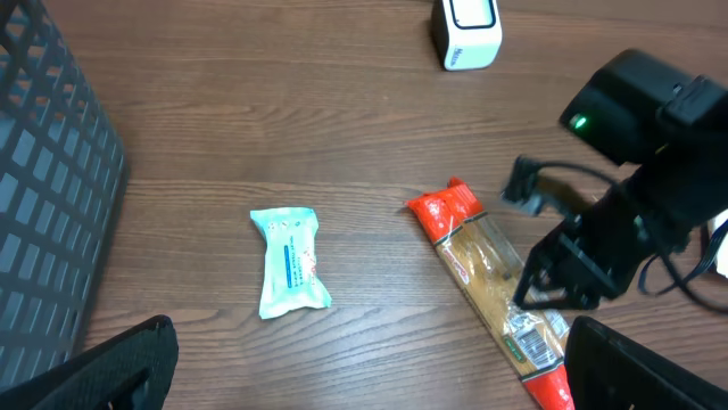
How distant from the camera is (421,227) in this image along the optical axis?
48.4cm

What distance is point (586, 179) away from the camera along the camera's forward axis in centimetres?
54.7

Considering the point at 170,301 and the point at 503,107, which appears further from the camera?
the point at 503,107

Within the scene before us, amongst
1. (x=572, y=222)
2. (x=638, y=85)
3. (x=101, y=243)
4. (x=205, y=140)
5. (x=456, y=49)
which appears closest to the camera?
(x=638, y=85)

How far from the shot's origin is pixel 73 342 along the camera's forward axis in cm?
34.3

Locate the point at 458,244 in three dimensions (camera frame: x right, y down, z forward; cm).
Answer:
(11.7, 4.8, 46.3)

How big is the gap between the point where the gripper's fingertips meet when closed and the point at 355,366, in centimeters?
34.4

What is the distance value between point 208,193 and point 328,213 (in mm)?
153

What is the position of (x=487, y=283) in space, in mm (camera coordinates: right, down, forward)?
(150, 95, 454)

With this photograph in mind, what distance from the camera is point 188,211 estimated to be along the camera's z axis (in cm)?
45.4

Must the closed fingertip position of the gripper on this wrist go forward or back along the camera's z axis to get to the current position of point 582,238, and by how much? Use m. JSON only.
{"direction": "forward", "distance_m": 0.210}

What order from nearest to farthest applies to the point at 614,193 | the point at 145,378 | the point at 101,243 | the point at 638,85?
the point at 145,378
the point at 638,85
the point at 614,193
the point at 101,243

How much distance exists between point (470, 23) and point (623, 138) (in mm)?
371

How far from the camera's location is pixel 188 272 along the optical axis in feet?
1.40

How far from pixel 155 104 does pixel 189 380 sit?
1.194 feet

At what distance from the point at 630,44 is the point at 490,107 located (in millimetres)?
349

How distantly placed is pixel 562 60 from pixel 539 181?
430 mm

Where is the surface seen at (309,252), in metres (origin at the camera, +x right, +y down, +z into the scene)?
(-0.062, 0.052, 0.419)

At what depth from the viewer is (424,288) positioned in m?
0.45

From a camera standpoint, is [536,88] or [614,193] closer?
[614,193]

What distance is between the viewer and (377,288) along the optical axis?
44.5cm

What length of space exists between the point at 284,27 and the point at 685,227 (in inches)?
22.70

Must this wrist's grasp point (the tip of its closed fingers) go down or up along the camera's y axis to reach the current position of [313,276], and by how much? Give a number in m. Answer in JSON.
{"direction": "down", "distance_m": 0.043}

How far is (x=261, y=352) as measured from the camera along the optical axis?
401mm

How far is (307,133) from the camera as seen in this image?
52.0 cm

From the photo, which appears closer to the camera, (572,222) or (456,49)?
(572,222)

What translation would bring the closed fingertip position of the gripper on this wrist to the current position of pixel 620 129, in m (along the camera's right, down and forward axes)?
(0.185, -0.089, 0.168)
